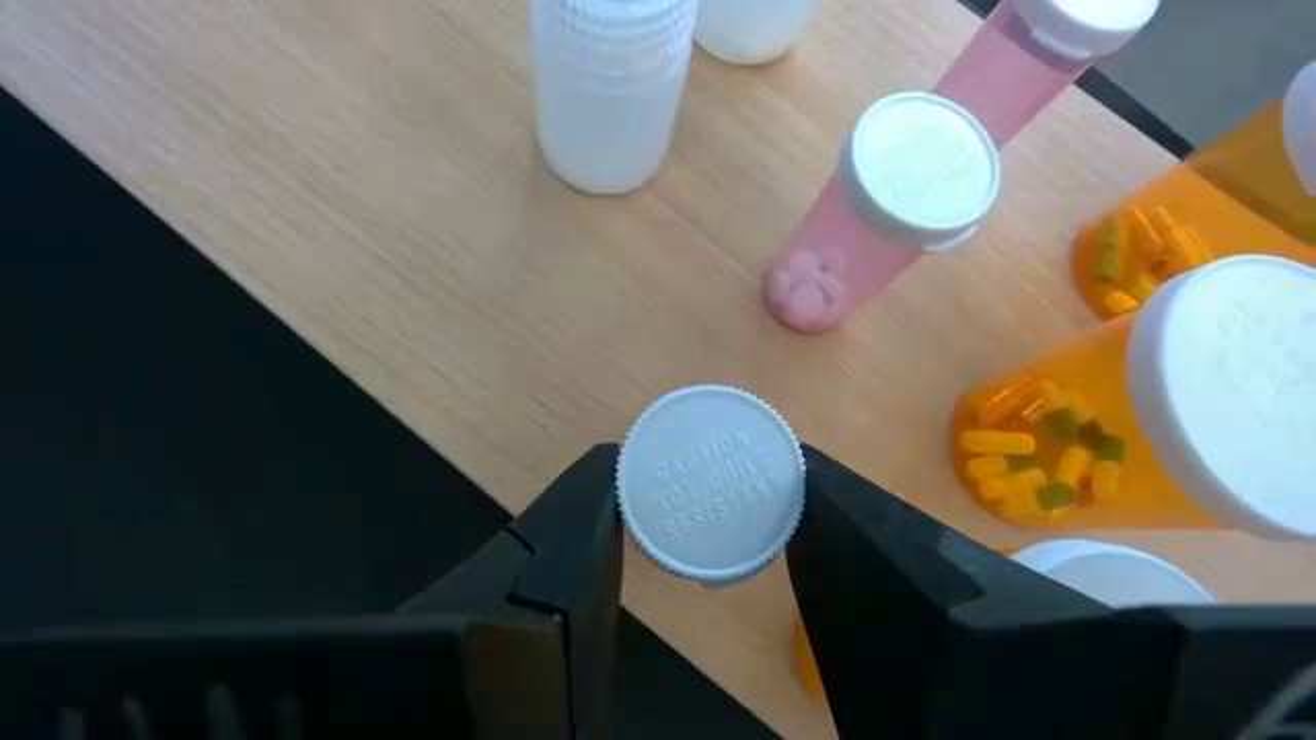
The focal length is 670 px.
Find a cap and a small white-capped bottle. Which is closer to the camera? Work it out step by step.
Cap: at (710, 463), depth ≈ 9.2 cm
Small white-capped bottle: at (609, 44), depth ≈ 12.3 cm
Comparison: 9.2 < 12.3
Answer: cap
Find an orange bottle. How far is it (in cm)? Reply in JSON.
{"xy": [1226, 206], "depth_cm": 13.8}
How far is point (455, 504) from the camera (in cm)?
18.7
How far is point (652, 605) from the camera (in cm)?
15.0
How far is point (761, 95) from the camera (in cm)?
18.6
